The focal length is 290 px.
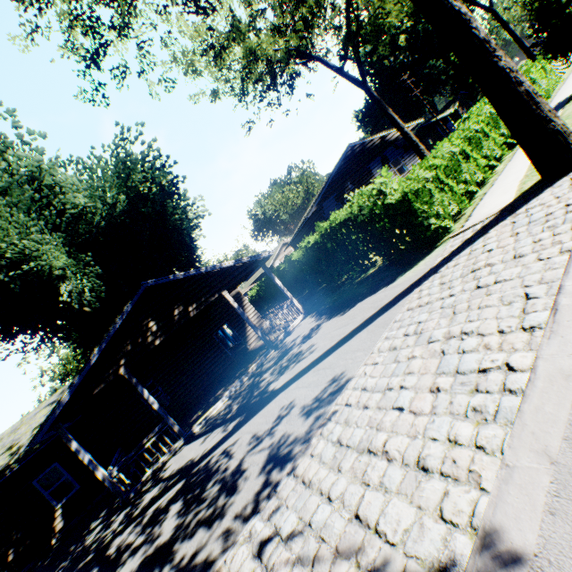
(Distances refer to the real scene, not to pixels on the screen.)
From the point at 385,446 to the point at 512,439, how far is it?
56.3 inches

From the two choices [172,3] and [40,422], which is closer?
[172,3]

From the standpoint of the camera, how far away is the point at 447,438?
3.16 metres

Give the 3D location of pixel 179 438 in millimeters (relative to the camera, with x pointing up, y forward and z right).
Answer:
(-6273, 11773, -4397)

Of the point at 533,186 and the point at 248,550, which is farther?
the point at 533,186

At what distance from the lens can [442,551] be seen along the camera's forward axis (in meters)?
2.36

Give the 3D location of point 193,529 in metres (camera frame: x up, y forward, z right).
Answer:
(-4.62, 5.43, -1.75)

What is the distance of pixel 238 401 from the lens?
10.5 m

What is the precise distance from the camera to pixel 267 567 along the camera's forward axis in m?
3.43

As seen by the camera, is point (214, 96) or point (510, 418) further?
point (214, 96)

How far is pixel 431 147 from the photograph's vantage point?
220 ft

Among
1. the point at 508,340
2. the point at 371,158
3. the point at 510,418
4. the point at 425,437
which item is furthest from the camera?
the point at 371,158

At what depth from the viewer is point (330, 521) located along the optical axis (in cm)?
332

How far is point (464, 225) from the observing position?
8594 millimetres

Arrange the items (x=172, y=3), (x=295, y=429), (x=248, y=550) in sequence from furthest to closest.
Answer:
(x=172, y=3), (x=295, y=429), (x=248, y=550)

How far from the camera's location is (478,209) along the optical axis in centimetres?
886

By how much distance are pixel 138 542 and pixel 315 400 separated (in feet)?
17.7

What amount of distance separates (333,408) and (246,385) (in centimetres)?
691

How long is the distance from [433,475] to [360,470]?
986mm

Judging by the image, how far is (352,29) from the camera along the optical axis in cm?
1847

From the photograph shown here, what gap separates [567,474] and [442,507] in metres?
1.02

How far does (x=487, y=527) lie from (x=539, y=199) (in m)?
7.08

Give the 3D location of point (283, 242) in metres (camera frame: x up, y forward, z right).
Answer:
(8.48, 55.97, -0.44)
